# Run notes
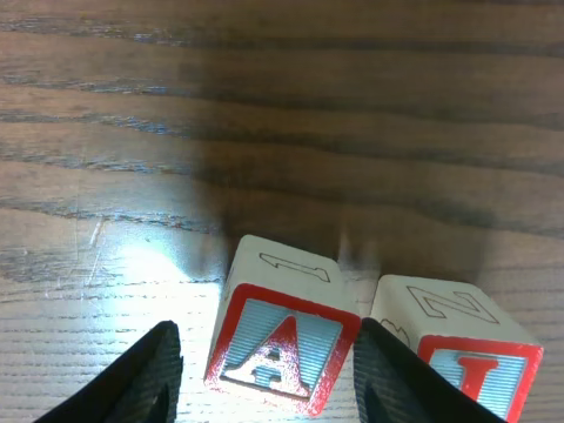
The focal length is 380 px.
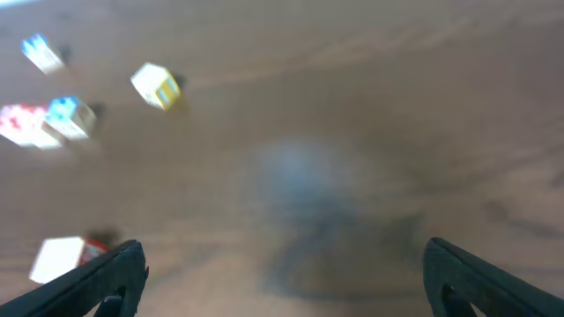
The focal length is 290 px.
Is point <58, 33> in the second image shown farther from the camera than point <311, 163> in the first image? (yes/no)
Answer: yes
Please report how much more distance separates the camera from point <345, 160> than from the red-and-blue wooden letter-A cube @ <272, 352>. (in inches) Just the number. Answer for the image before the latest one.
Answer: 0.8
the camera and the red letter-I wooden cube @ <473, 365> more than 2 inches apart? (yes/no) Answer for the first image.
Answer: yes
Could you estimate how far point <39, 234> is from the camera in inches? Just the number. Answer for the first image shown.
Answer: 4.2
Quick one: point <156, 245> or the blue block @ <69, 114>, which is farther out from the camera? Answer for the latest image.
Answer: blue block @ <69, 114>
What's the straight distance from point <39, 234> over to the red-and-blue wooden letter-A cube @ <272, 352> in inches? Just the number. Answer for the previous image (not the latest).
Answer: 3.0
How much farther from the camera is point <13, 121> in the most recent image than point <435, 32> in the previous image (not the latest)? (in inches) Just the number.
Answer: 7.8
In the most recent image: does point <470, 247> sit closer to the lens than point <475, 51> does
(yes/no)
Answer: yes
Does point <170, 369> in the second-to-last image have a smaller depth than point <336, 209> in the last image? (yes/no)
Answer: yes
